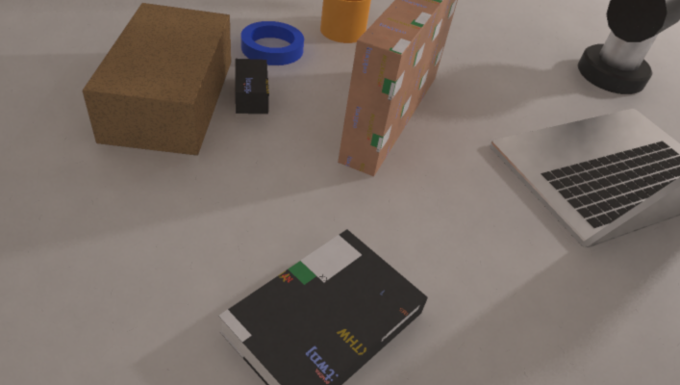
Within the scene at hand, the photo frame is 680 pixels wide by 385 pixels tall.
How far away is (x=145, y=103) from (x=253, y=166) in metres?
0.157

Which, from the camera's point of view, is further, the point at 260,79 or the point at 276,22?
the point at 276,22

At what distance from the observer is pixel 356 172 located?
0.739 m

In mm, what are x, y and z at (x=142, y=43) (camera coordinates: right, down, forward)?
(-276, -207, 745)

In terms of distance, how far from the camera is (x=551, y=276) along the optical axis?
0.647m

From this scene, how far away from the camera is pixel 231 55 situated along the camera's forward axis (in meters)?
0.912

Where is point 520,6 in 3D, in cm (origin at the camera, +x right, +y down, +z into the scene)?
(41.0, -42.2, 120.3)

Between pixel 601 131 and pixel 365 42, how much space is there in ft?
1.563

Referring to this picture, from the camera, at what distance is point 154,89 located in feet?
2.215

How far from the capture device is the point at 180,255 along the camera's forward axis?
1.979ft

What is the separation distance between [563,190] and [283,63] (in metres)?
0.493

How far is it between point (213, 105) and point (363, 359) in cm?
44.8

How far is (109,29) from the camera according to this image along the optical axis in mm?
922

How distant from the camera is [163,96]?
0.666 m

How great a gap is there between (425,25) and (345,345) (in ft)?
1.325

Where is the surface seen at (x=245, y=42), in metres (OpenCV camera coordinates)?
(-0.159, -0.253, 0.900)

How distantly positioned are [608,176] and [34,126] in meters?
0.818

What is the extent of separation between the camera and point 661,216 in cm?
69.3

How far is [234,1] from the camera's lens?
1.050 meters
